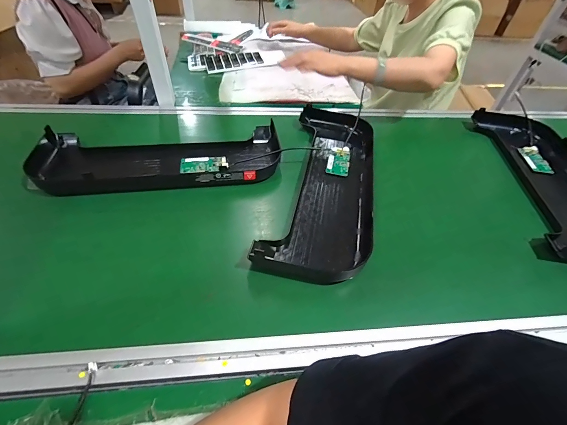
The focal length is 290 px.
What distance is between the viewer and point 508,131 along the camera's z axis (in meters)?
0.818

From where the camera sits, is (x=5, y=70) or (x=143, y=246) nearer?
(x=143, y=246)

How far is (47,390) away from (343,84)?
0.984 metres

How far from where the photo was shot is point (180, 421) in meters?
0.314

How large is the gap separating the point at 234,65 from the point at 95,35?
563mm

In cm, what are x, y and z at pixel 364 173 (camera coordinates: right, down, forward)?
(17.6, -8.5, 62.4)

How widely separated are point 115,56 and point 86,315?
100.6 centimetres

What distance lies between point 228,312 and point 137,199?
11.06 inches

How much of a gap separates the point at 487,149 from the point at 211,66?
2.904 feet

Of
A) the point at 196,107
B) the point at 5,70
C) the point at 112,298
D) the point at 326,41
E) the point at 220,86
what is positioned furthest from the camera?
the point at 5,70

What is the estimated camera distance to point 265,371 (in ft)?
1.196

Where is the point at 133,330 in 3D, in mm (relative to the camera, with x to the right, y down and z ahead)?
(-246, 193, 471)

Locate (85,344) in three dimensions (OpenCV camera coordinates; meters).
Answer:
(-0.282, 0.187, 0.409)

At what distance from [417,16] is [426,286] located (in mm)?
808

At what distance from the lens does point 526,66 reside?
5.433 feet

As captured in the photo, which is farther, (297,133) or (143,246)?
(297,133)

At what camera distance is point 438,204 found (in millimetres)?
684

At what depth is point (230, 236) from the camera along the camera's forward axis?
0.621 m

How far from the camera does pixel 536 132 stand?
0.781 meters

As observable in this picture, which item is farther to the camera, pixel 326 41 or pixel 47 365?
pixel 326 41

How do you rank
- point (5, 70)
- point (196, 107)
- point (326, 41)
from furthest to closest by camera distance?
point (5, 70) → point (326, 41) → point (196, 107)

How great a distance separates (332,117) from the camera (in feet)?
2.476

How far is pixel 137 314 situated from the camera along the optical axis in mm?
485
